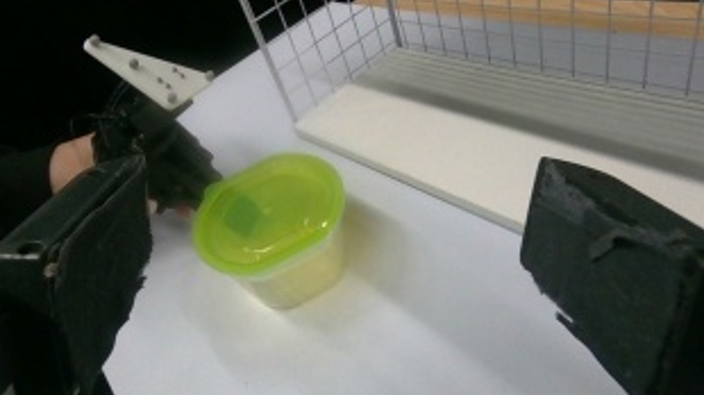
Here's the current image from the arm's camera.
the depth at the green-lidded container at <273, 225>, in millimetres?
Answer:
329 mm
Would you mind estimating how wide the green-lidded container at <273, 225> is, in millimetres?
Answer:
99 mm
